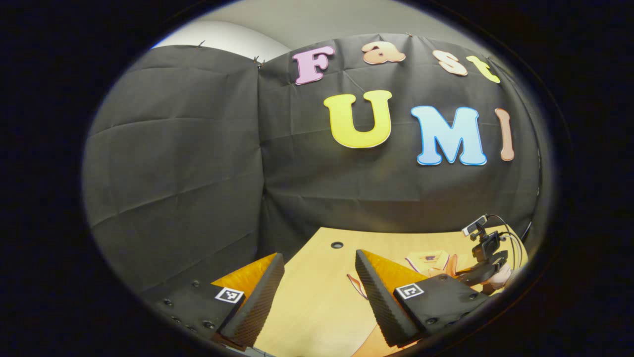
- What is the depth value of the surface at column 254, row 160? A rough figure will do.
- Maybe 42 inches.
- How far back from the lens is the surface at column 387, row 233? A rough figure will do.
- The surface at column 387, row 233 sits about 29 inches away.
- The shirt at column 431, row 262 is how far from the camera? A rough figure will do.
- It's roughly 17 inches from the lens.
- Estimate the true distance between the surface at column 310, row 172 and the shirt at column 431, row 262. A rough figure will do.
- roughly 33 inches
